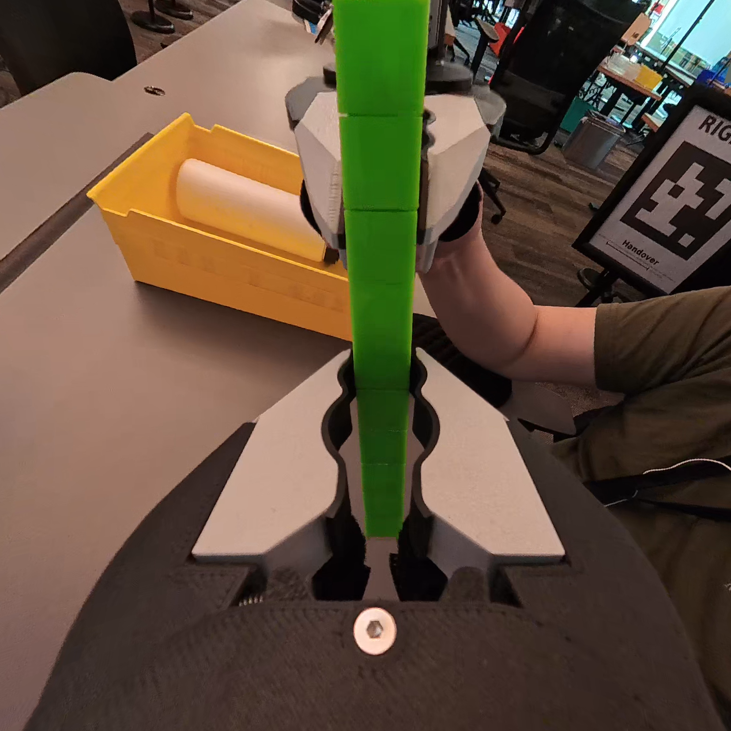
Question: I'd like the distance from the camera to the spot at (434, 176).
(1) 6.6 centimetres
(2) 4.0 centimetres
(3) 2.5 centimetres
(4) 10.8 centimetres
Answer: 4

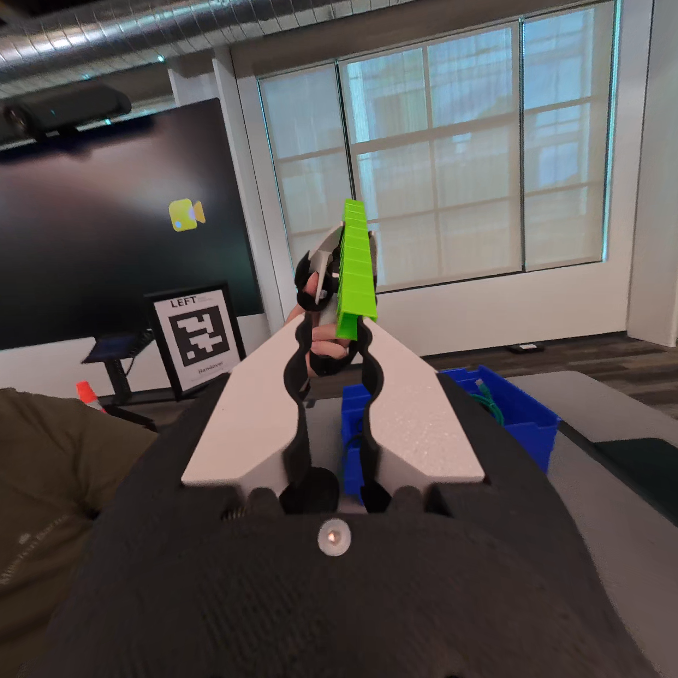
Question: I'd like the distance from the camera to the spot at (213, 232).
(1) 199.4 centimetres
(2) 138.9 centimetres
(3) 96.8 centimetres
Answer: 2

